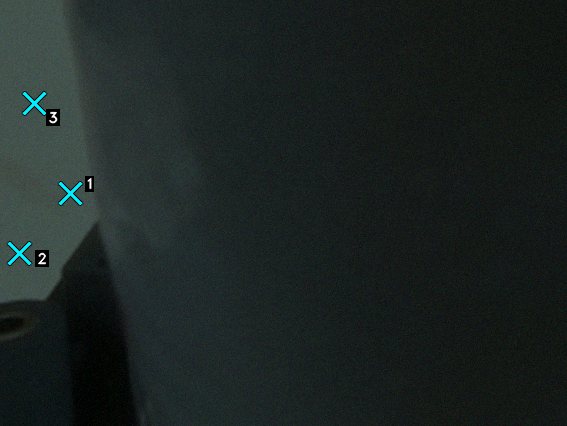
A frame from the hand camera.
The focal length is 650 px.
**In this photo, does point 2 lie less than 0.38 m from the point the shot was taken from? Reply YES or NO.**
YES.

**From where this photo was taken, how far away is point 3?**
Close to 0.234 m.

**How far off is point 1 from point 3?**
Roughly 0.056 m.

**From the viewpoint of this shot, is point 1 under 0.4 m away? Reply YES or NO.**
YES.

